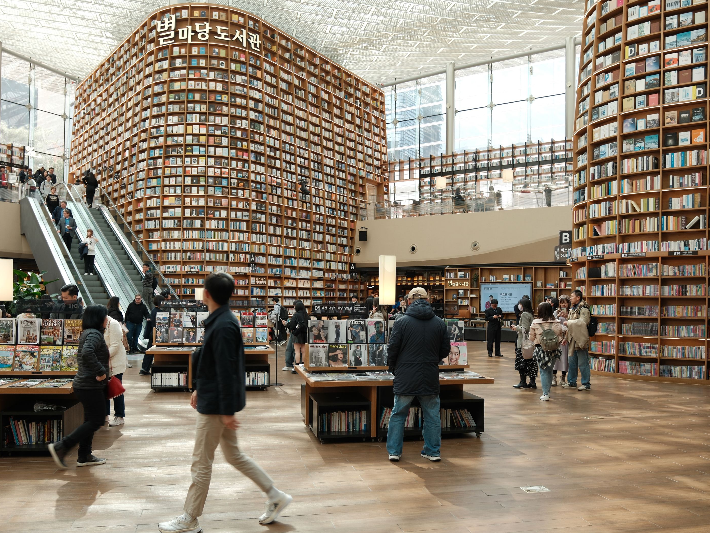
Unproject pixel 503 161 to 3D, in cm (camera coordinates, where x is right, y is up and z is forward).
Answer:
(571, 403, 2176)

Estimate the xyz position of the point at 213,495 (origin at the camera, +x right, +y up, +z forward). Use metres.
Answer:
(-0.90, -1.46, 3.58)

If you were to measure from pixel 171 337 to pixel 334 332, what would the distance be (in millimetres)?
3322

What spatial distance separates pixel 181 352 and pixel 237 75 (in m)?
10.5

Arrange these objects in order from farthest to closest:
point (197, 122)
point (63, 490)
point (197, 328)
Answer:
point (197, 122) → point (197, 328) → point (63, 490)

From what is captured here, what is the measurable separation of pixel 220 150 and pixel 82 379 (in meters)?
12.1

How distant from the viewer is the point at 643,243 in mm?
8824

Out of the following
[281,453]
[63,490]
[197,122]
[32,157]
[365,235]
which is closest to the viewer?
[63,490]

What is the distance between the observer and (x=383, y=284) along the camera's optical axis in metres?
6.45

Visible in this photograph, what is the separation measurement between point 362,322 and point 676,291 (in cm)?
572

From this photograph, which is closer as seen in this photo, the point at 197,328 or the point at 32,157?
the point at 197,328

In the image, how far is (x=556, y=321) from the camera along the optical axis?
23.9ft

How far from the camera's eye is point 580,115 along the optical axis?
33.5 feet

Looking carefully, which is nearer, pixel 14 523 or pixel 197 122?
pixel 14 523

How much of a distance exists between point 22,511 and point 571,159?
2072 centimetres

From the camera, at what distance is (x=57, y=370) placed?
15.5 ft

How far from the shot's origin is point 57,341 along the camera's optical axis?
15.7ft

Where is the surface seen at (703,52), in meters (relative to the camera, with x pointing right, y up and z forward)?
(5.24, 3.22, 8.57)

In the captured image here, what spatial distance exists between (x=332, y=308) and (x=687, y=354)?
18.2ft

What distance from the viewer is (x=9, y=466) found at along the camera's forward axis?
13.5 feet

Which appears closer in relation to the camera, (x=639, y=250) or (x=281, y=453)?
(x=281, y=453)

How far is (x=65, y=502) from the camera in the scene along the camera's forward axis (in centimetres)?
338

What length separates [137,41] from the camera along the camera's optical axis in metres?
16.2
